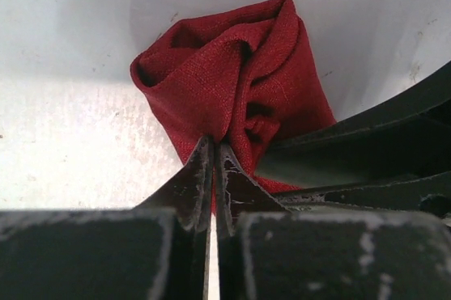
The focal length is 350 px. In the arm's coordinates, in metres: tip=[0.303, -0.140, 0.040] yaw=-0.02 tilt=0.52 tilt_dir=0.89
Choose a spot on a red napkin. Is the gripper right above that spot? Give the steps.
Red napkin: pixel (226, 78)
Spot straight below the gripper: (195, 115)
Error right in the image: about 0.004 m
Error up in the image: about 0.032 m
Image right, in the arm's axes = (cos(yaw), sin(yaw)) = (cos(-0.02), sin(-0.02)) = (1.000, -0.020)
Image up, in the arm's axes = (-sin(yaw), cos(yaw)) = (0.020, 1.000)
Move = error right * image right + error up * image up = 0.004 * (1.000, -0.020) + 0.032 * (0.020, 1.000) = (0.005, 0.032) m
Target = tip + move = (0.303, -0.140) + (0.005, 0.032) = (0.308, -0.108) m
Distance to move = sqrt(0.005^2 + 0.032^2) = 0.032 m
Lined up (within 0.02 m)? 0.032 >= 0.02, so no
